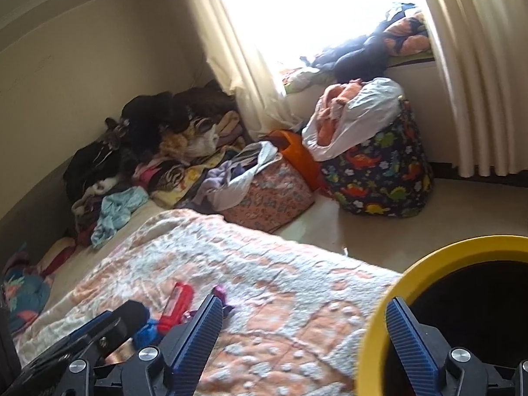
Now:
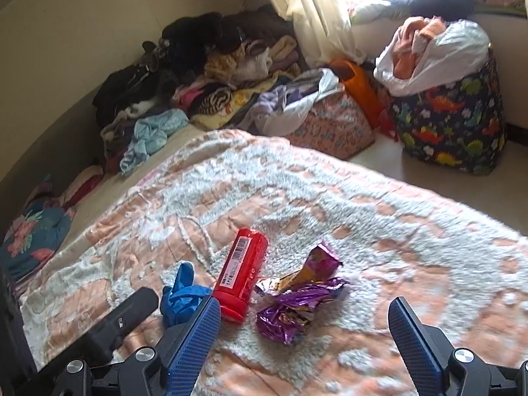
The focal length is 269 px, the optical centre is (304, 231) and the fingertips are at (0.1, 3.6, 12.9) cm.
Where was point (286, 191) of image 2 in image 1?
[207, 256]
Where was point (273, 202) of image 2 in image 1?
[199, 265]
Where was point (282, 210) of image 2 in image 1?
[204, 269]
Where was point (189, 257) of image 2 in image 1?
[148, 304]
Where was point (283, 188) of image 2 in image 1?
[206, 255]
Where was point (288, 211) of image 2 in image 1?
[206, 270]
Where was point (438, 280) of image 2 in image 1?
[287, 300]
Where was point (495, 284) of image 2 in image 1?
[325, 298]
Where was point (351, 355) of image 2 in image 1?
[233, 346]
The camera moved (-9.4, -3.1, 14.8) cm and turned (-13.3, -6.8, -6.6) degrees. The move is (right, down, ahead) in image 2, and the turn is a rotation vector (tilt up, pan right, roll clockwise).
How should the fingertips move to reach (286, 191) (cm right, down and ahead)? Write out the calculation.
Match in image 1: (207, 256)
Lens distortion: too large to triangulate
Estimated depth: about 32.9 cm
Right of the camera = (x - centre x) * depth / focal length = (286 - 304) * 32.9 / 269 = -2.2 cm
Down from the camera = (y - centre y) * depth / focal length = (191 - 231) * 32.9 / 269 = -4.9 cm
Offset = (right, down, depth) - fingertips = (-2.2, -4.9, 32.9) - (0.1, 3.6, 12.9) = (-2.3, -8.5, 20.0) cm
Between the fingers? no
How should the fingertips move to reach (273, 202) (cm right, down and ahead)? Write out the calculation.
Match in image 1: (199, 265)
Lens distortion: too large to triangulate
Estimated depth: about 31.8 cm
Right of the camera = (x - centre x) * depth / focal length = (273 - 304) * 31.8 / 269 = -3.7 cm
Down from the camera = (y - centre y) * depth / focal length = (202 - 231) * 31.8 / 269 = -3.4 cm
Offset = (right, down, depth) - fingertips = (-3.7, -3.4, 31.8) - (0.1, 3.6, 12.9) = (-3.8, -7.0, 18.9) cm
Between the fingers? no
